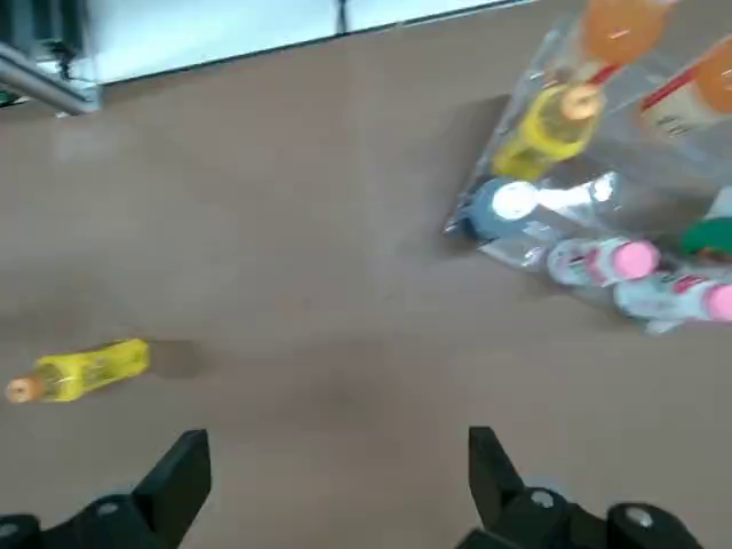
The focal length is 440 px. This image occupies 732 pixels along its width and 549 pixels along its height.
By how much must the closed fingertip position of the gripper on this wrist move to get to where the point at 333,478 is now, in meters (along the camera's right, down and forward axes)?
(-0.047, 0.272, 0.557)

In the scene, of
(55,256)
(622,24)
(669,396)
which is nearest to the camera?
(622,24)

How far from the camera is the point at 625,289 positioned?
2.085 feet

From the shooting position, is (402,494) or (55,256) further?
(55,256)

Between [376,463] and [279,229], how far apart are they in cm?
40.6

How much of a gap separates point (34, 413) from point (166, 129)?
539mm

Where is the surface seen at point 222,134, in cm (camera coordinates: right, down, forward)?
(-23.6, -23.1, 71.8)

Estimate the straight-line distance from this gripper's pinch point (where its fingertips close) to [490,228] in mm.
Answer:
394

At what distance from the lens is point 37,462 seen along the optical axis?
0.762 m

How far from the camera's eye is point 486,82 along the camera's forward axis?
0.677 metres

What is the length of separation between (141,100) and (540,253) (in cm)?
69.2

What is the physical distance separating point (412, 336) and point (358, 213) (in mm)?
212

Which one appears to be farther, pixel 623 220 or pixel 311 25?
pixel 311 25

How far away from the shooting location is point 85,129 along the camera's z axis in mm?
738

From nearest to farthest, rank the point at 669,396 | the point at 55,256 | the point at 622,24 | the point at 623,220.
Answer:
the point at 622,24
the point at 623,220
the point at 669,396
the point at 55,256

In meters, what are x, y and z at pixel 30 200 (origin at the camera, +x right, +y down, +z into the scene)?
(-0.576, -0.129, 0.750)

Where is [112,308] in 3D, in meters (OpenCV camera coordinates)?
(-0.429, 0.053, 0.740)

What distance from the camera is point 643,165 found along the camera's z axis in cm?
52.5

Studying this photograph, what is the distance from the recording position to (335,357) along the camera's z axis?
70.8cm

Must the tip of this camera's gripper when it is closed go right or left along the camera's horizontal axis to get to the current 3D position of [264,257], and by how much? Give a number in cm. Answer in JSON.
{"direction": "left", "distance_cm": 15.7}

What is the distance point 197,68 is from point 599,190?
64.5cm

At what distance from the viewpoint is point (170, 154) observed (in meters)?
0.726

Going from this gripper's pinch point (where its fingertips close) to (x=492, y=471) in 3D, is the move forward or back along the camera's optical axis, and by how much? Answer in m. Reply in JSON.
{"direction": "back", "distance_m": 0.045}

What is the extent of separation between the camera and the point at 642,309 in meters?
0.601

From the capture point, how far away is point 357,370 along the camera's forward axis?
2.315ft

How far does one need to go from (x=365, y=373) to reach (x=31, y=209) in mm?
632
